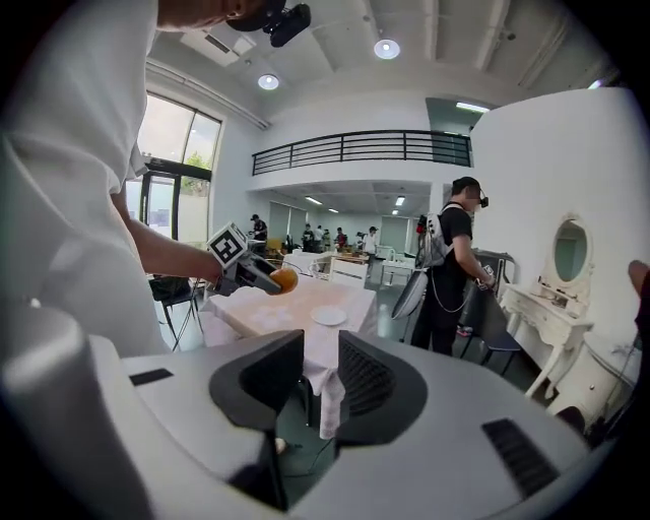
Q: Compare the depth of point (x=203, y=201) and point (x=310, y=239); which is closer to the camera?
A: point (x=203, y=201)
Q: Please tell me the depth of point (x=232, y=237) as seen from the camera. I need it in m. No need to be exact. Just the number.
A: 0.3
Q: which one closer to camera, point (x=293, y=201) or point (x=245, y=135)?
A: point (x=245, y=135)
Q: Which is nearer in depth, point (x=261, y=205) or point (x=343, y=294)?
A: point (x=343, y=294)
